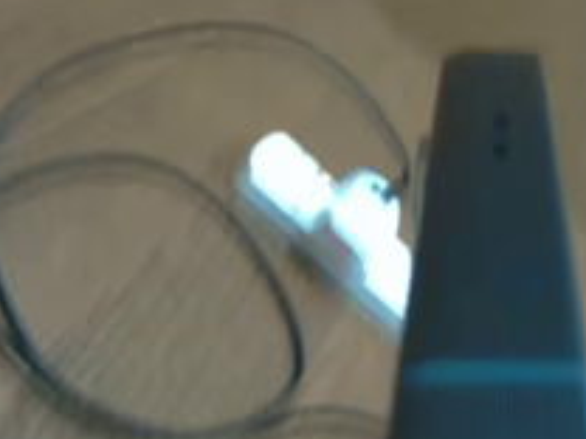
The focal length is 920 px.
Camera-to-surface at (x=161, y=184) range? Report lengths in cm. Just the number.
60.5
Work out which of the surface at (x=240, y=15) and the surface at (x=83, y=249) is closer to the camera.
surface at (x=83, y=249)
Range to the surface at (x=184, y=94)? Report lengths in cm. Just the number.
67.2
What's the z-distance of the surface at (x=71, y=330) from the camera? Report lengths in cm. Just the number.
50.1
